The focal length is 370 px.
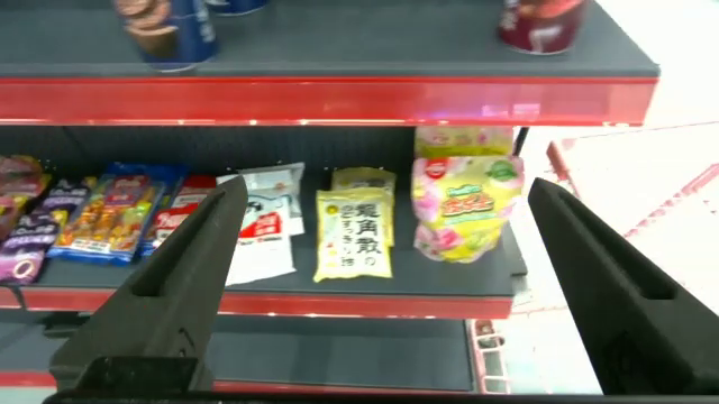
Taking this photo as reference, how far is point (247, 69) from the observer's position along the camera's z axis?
30.4cm

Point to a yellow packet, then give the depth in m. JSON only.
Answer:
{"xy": [354, 229], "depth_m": 0.675}

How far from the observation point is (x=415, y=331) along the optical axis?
961 millimetres

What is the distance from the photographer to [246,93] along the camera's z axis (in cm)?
31.2

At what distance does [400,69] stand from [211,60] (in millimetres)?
160

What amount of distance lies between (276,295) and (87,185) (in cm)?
50.5

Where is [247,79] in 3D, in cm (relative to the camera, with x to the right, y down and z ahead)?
(-9.0, -10.3, 30.7)

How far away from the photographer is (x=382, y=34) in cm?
33.8

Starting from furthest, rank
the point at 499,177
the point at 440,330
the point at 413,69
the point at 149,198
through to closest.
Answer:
the point at 440,330
the point at 149,198
the point at 499,177
the point at 413,69

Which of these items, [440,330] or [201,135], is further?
[440,330]

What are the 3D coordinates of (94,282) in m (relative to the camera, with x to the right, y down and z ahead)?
(-0.463, 0.140, 0.655)

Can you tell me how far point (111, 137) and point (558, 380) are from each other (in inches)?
47.77

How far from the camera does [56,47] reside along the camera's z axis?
34.1cm

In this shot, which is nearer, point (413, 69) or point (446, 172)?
point (413, 69)

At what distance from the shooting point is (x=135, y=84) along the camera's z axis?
0.31 meters

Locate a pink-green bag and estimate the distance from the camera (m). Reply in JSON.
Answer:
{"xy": [461, 202], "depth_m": 0.574}

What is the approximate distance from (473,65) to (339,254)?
0.42 meters

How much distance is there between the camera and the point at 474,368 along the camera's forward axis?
889 mm

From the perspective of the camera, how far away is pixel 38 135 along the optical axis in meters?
0.78
